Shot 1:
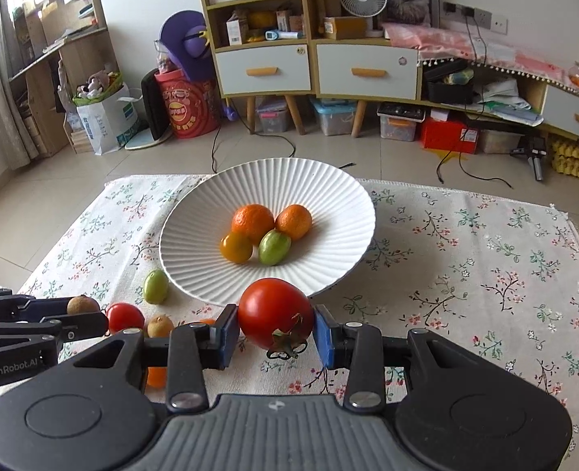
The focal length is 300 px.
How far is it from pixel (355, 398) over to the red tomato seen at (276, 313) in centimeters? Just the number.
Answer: 6.8
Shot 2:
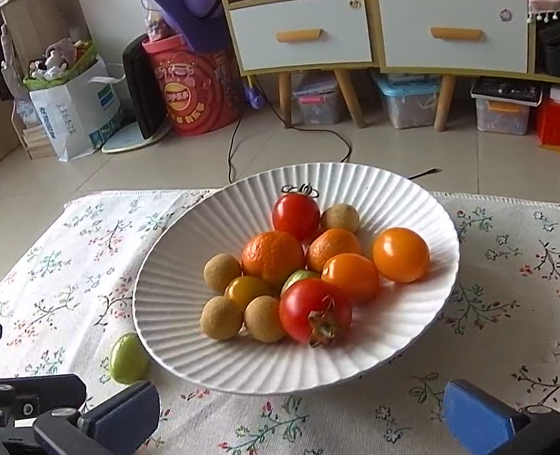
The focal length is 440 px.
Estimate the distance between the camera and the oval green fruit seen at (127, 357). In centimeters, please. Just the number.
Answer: 26.4
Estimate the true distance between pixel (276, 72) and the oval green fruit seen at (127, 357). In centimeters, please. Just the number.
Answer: 103.6
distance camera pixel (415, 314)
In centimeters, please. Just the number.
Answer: 22.0
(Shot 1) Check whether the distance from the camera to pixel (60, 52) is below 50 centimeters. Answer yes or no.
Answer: no
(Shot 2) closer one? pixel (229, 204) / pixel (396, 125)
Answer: pixel (229, 204)
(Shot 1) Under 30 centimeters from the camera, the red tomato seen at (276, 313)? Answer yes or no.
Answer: yes
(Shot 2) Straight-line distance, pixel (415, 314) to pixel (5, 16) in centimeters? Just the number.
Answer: 174.9
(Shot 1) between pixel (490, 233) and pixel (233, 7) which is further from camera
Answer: pixel (233, 7)
